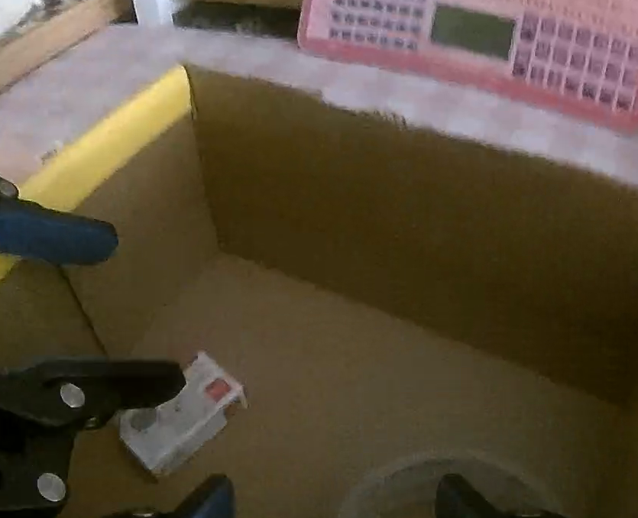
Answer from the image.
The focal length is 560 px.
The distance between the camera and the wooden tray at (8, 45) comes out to 521 millimetres.
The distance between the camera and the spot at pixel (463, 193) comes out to 214 millimetres.
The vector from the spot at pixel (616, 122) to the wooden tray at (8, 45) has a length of 590 millimetres.
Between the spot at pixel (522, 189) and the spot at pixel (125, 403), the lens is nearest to the spot at pixel (125, 403).
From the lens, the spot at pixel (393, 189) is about 230 millimetres away.
